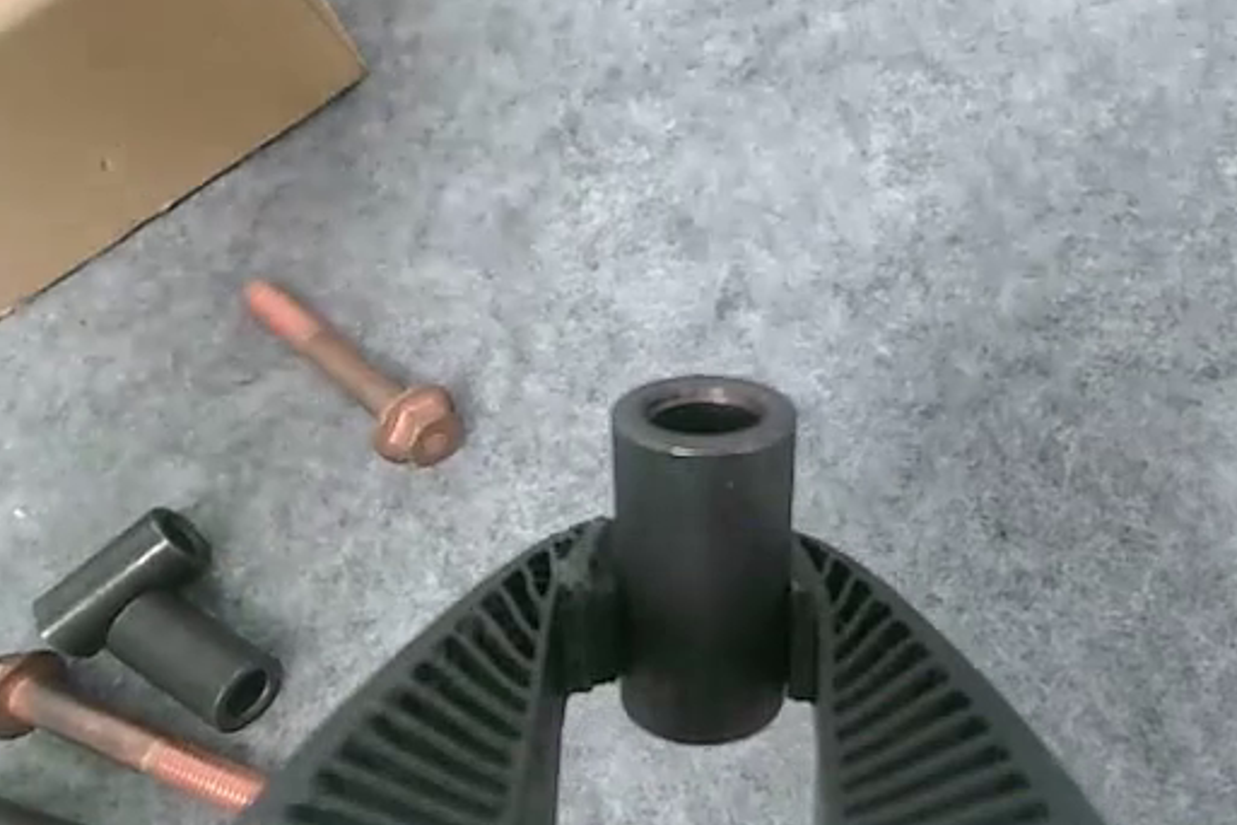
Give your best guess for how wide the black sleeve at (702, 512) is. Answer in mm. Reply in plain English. In reality, the black sleeve at (702, 512) is 18 millimetres wide.
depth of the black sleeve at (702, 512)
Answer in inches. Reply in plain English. Looking through the camera, the black sleeve at (702, 512) is about 3.9 inches away.
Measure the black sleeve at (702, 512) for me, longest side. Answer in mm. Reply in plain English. Judging from the image, the black sleeve at (702, 512) is about 39 millimetres long.
